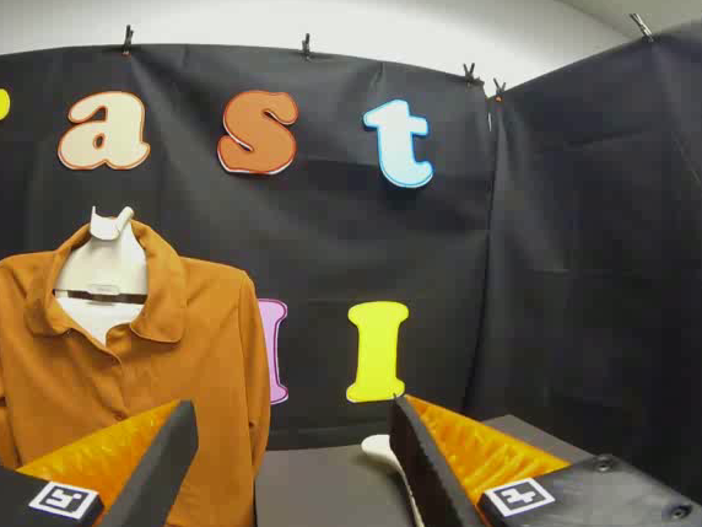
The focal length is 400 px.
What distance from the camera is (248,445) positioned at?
474mm

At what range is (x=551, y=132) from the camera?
98.7 centimetres

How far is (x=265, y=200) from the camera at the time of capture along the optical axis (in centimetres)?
92.2

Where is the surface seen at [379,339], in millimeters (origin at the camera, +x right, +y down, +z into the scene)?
(77, 224, 1017)

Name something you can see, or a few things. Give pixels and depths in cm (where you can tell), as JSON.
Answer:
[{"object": "garment steamer", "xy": [381, 450]}, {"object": "white torso form", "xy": [104, 269], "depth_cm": 45.5}, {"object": "orange-brown shirt", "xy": [118, 380], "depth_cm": 43.3}, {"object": "grey box", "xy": [325, 515], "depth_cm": 43.5}]

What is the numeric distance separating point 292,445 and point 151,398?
0.598m

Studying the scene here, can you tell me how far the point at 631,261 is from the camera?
2.553 feet

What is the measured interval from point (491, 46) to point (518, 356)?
1246mm

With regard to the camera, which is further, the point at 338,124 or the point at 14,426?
the point at 338,124

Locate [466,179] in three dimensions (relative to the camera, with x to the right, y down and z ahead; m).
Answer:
(0.342, -0.270, 1.111)

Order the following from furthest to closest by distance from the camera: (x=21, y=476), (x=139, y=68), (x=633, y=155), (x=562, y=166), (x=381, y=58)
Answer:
(x=381, y=58) → (x=562, y=166) → (x=139, y=68) → (x=633, y=155) → (x=21, y=476)

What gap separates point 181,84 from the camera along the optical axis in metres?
0.859

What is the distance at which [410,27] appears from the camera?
1136 millimetres

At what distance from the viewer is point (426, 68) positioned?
1.118m

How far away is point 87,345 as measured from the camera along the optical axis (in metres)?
0.419

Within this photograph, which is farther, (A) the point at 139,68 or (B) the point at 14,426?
(A) the point at 139,68

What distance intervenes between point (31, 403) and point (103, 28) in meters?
1.122

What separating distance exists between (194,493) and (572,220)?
3.438ft
